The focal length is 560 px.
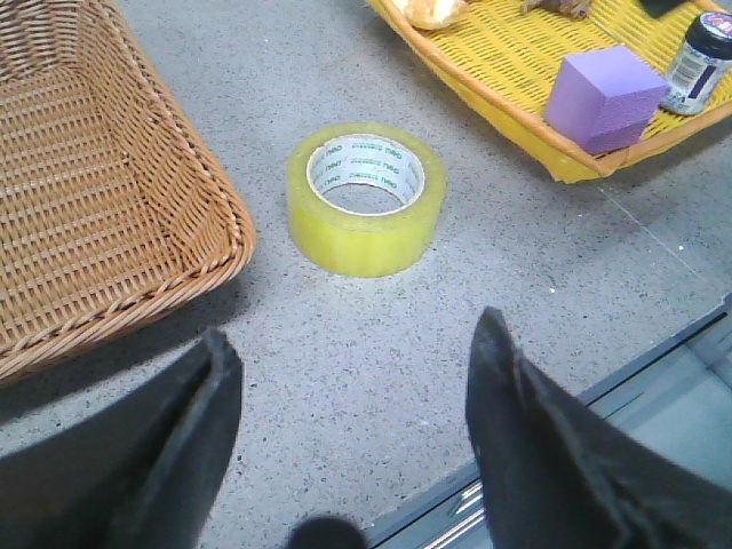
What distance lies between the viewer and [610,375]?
1.166 ft

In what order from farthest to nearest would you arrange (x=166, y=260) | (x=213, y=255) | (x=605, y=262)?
(x=605, y=262), (x=166, y=260), (x=213, y=255)

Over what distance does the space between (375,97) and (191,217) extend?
0.759 ft

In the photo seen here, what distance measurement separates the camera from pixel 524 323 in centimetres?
37.5

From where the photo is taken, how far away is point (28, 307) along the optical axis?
0.338 metres

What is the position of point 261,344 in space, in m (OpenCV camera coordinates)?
(-0.066, 0.059, 0.349)

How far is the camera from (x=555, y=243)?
421mm

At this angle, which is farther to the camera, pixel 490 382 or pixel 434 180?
pixel 434 180

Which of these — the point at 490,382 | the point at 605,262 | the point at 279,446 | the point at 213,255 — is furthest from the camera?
the point at 605,262

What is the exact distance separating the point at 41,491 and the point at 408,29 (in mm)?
481

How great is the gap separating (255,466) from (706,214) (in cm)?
39.2

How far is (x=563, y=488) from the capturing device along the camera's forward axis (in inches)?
3.12

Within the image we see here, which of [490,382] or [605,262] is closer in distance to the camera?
[490,382]

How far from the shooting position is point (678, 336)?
384mm

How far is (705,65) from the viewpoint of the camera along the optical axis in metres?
0.482

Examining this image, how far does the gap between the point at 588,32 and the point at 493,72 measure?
0.146 metres

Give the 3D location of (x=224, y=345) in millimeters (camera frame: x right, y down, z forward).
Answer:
(-25, 17, 100)

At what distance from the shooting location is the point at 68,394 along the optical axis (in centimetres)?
31.9

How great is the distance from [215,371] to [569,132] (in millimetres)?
439

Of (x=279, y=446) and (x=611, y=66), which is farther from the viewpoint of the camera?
(x=611, y=66)

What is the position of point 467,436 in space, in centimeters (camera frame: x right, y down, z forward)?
(5.7, 10.7, 32.2)

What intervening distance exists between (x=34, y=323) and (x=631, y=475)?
34.7 centimetres

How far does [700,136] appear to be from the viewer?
517mm
